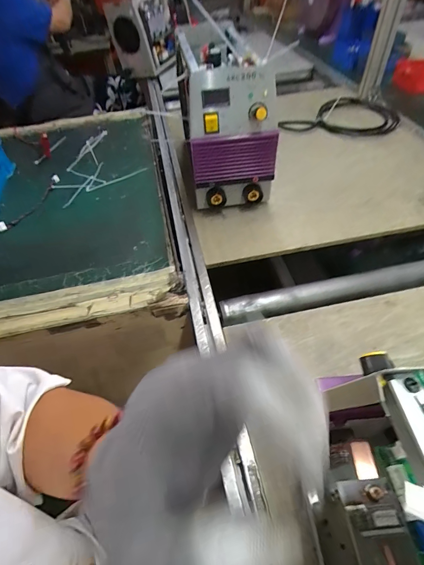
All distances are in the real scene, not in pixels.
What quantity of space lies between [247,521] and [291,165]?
698 mm

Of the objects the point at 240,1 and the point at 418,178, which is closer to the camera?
the point at 418,178

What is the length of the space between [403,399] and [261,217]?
1.633 ft

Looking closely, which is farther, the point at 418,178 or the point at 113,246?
the point at 418,178

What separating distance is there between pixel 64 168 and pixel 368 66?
34.39 inches

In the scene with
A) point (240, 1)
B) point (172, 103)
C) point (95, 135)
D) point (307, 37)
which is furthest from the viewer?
point (240, 1)

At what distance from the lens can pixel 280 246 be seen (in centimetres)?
56.3

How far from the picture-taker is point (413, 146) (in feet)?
2.415

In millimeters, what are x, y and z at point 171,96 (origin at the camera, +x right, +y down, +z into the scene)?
(-147, -680, 1138)

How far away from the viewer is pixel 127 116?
37.25 inches

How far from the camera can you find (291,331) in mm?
449

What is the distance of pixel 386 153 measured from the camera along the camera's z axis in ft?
2.386

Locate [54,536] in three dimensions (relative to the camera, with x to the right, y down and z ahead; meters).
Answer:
(-0.138, 0.224, 0.275)

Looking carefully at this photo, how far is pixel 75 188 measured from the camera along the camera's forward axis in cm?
70.6

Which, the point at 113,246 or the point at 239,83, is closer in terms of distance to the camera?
the point at 239,83

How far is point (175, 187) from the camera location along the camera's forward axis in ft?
2.382

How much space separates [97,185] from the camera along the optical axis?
72.6cm

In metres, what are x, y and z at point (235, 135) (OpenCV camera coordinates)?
(0.039, -0.247, 0.524)

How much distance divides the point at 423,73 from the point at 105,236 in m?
1.047

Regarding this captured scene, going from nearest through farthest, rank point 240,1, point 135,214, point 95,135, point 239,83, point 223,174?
point 239,83
point 223,174
point 135,214
point 95,135
point 240,1

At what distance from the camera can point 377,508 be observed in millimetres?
233

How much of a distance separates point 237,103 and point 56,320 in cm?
44.4

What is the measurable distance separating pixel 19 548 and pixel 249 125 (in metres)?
0.587
